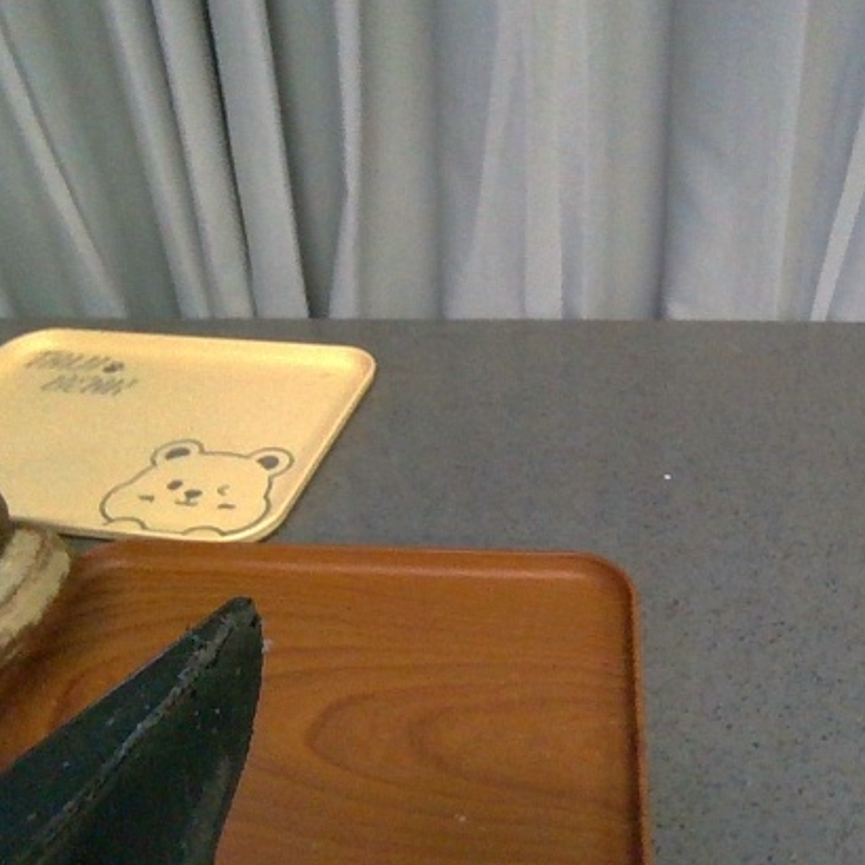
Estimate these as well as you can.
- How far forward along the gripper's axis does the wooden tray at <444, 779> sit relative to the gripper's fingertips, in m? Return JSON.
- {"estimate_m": 0.151}
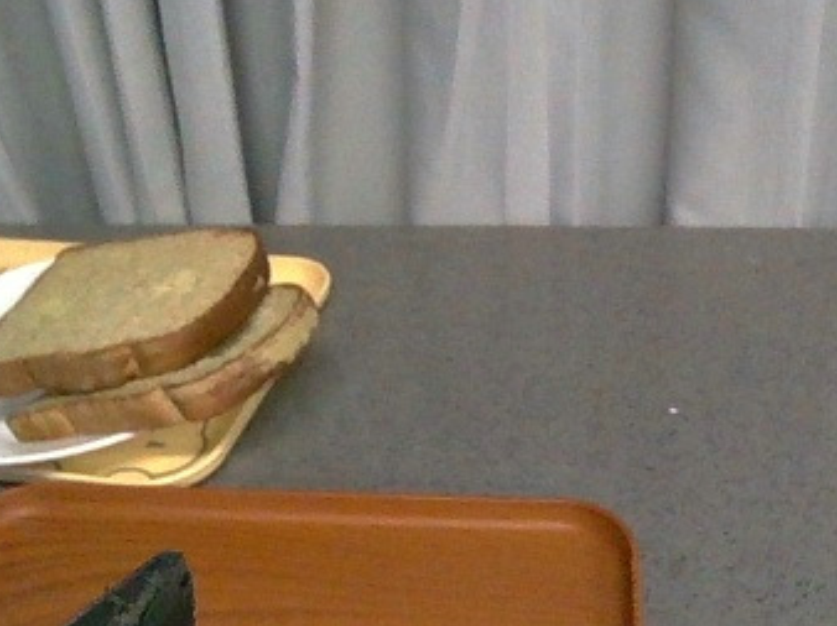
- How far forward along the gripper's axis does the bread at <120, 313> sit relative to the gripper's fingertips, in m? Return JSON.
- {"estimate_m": 0.341}
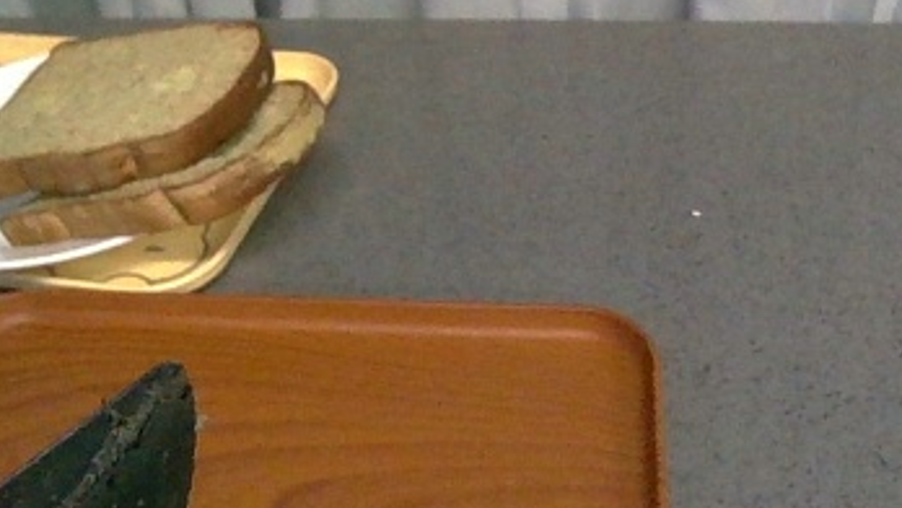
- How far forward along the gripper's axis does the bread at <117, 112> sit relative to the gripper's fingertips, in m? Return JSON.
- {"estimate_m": 0.339}
